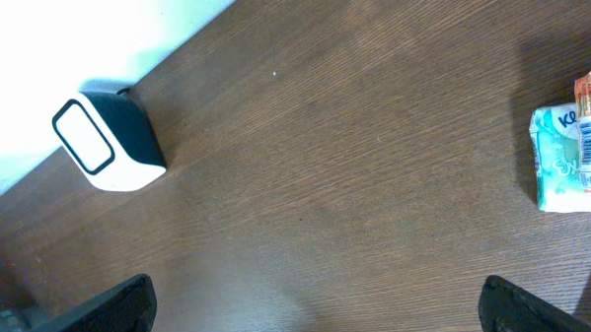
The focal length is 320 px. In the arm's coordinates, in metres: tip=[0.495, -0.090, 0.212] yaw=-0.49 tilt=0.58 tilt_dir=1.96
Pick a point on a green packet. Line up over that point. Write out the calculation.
Green packet: pixel (562, 197)
Where the gripper would land: (423, 200)
Error right in the image ≈ 0.096 m
Error up in the image ≈ 0.014 m
Image right, in the arm's axes = (cos(yaw), sin(yaw)) = (cos(-0.49), sin(-0.49)) = (0.882, -0.471)
Image up, in the arm's axes = (-sin(yaw), cos(yaw)) = (0.471, 0.882)
Move = error right · image right + error up · image up = 0.096 · (0.882, -0.471) + 0.014 · (0.471, 0.882) = (0.091, -0.033) m
Target = tip + move = (0.495, -0.090) + (0.091, -0.033) = (0.586, -0.123) m
Length of the move = √(0.091² + (-0.033)²) = 0.097 m
Lined up before moving (within 0.02 m)? 0.097 ≥ 0.02, so no
